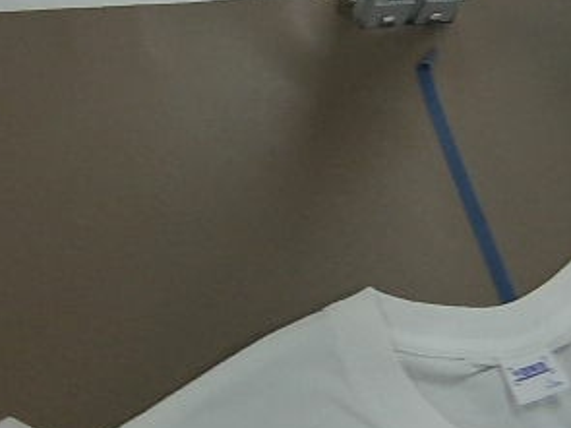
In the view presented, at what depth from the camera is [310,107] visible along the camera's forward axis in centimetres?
49.7

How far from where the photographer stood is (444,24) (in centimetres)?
55.2

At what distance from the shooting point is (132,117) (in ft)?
1.53

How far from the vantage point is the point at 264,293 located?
437mm

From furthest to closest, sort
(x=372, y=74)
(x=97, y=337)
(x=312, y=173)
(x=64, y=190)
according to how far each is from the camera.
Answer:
(x=372, y=74) → (x=312, y=173) → (x=64, y=190) → (x=97, y=337)

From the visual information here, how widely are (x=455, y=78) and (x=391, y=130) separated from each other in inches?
2.49

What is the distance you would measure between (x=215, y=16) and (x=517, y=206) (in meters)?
0.20

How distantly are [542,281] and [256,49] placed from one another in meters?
0.20

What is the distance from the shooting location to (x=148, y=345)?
0.41 metres

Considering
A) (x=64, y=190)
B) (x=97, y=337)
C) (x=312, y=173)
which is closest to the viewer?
(x=97, y=337)

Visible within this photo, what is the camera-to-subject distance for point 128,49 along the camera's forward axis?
1.593 feet

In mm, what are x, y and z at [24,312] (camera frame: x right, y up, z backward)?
(-115, -43, -404)

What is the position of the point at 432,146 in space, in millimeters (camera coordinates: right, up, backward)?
(83, 38, -505)

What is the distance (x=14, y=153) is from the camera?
0.44 m

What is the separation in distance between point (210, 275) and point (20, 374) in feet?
0.31

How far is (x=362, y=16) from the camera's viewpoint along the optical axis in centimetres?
52.3

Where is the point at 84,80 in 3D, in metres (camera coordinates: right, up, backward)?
(-0.105, 0.070, -0.469)

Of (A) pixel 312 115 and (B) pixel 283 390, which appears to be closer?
(B) pixel 283 390

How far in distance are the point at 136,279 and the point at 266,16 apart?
0.18 metres

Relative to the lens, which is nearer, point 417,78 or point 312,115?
point 312,115

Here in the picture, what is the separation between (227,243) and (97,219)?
0.06 meters

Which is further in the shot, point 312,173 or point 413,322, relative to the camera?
point 312,173

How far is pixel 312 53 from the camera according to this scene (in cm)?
51.5
